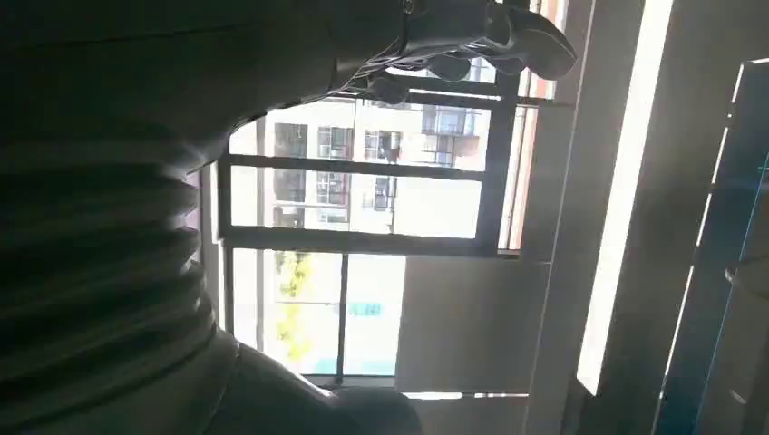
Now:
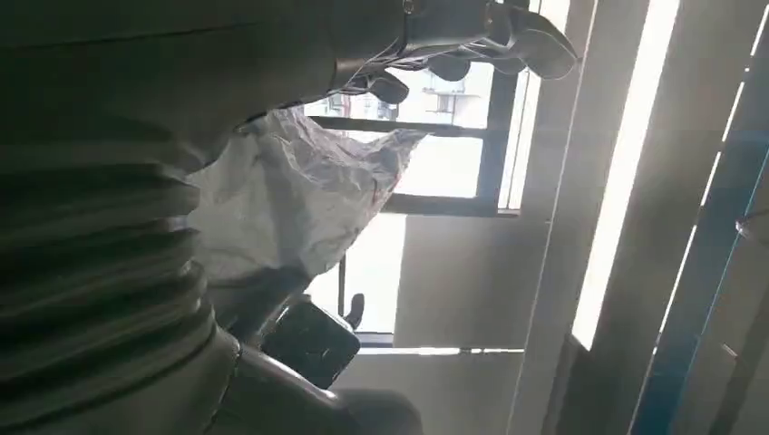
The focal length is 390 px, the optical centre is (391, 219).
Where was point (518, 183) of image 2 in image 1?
[517, 223]
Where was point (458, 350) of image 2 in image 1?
[461, 394]
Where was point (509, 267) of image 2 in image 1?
[510, 308]
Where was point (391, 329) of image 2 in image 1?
[392, 371]
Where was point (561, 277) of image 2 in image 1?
[563, 318]
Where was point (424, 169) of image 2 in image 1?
[425, 210]
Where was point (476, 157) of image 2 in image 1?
[475, 199]
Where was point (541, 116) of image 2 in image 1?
[538, 159]
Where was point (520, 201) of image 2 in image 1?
[520, 241]
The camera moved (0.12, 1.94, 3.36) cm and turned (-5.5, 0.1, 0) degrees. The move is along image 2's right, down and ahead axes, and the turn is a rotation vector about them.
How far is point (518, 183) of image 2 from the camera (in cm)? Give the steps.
Same point in image 1: (517, 223)
Lens distortion: small
Corrected for the turn = (517, 223) rotated by (5.5, -0.1, 0) degrees = (517, 185)
Parallax in y = 185 - 183 = 2 px, too small to triangulate
Depth ≈ 280.6 cm
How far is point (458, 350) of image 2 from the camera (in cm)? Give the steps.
Same point in image 1: (461, 394)
Lens distortion: small
Corrected for the turn = (461, 394) rotated by (5.5, -0.1, 0) degrees = (458, 351)
Parallax in y = 351 - 350 = 1 px, too small to triangulate
Depth ≈ 299.3 cm
